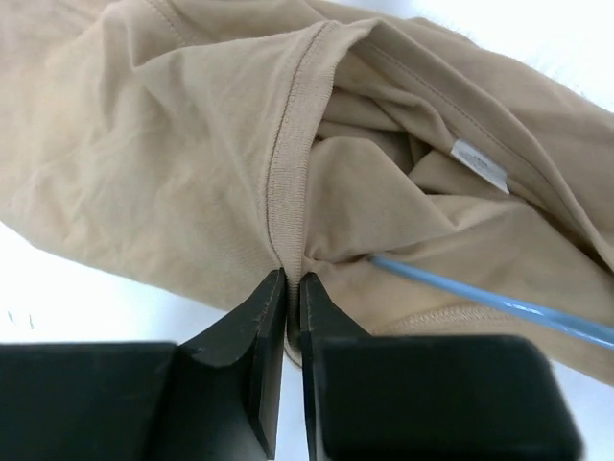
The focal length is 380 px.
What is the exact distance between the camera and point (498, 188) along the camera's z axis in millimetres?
179

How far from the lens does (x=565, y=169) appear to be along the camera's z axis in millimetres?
171

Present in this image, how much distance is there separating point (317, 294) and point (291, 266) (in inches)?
0.96

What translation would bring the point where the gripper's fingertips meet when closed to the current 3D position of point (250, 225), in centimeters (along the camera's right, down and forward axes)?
(-1.9, -2.1, 1.3)

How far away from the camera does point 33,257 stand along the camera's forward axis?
265mm

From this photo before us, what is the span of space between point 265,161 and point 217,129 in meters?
0.04

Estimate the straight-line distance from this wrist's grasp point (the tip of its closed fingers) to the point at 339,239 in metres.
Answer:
0.03

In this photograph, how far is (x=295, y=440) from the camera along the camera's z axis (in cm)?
26.4

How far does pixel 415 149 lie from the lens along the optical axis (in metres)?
0.19

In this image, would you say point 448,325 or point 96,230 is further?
point 96,230

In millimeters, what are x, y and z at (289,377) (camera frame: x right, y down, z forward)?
(-14, 99, 253)

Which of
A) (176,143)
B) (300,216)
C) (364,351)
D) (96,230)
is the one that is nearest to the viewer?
(364,351)

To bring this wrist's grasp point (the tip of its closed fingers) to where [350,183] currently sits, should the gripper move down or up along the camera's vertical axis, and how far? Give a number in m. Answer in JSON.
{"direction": "up", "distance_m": 0.038}

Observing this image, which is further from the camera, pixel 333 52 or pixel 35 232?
pixel 35 232

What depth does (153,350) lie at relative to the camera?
4.1 centimetres

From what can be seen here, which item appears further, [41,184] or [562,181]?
[41,184]

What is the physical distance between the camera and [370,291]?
170 millimetres

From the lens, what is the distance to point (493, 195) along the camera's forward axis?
180 mm

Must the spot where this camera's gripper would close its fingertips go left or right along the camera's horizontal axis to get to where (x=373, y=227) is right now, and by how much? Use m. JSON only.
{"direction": "right", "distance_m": 0.033}

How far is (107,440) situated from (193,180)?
15.9 cm

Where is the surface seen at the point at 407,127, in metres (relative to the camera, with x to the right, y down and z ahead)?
(0.048, -0.051, 0.186)

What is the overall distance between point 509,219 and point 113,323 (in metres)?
0.26

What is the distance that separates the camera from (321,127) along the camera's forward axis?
0.628 feet

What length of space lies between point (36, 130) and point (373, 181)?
0.21 metres

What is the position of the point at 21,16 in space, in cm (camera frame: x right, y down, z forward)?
(-17.2, -12.7, 22.3)

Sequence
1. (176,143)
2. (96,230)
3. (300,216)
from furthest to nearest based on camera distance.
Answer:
(96,230) > (176,143) > (300,216)
